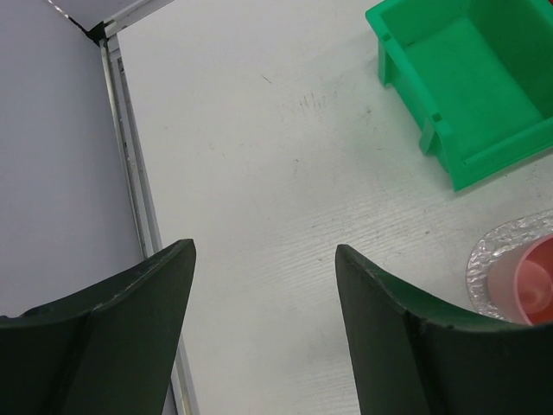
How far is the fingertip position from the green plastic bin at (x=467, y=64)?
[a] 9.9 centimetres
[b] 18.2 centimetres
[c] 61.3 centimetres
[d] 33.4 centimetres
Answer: d
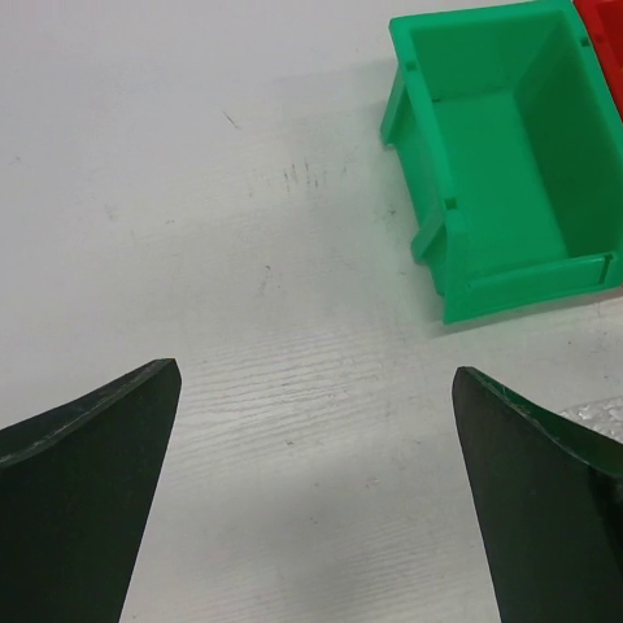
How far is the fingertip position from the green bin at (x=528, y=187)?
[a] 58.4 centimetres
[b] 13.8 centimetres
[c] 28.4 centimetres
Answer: c
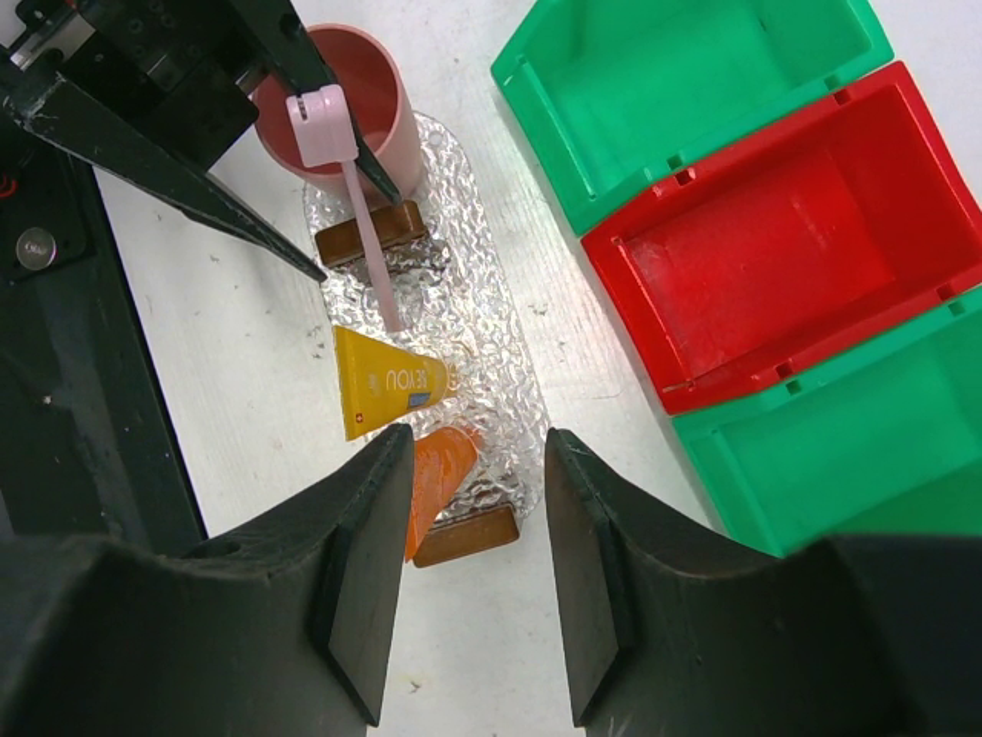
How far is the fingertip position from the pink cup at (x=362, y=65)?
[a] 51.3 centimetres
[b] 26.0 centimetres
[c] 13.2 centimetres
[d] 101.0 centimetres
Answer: b
